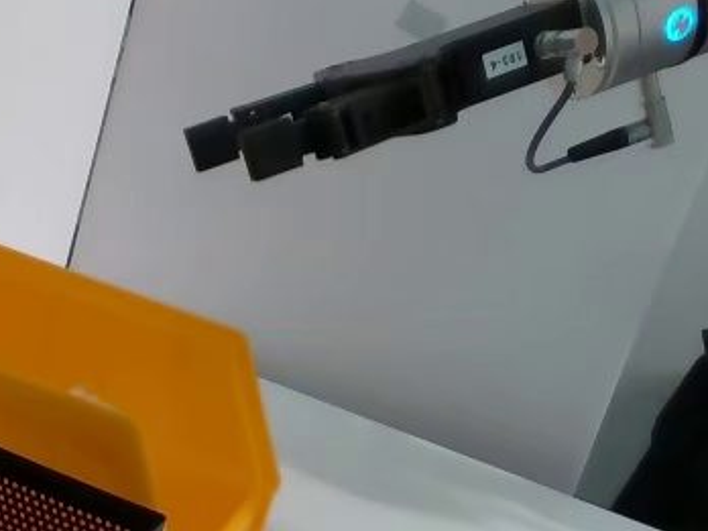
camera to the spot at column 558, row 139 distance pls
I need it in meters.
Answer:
Approx. 0.846 m
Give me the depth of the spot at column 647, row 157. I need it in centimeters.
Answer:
Approx. 84.2 cm
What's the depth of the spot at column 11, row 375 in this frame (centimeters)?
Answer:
Approx. 40.7 cm
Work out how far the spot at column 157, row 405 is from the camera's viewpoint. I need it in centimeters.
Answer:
Approx. 54.0 cm
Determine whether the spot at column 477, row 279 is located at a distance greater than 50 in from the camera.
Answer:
No
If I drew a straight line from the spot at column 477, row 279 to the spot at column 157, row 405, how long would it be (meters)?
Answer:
Approx. 0.376 m
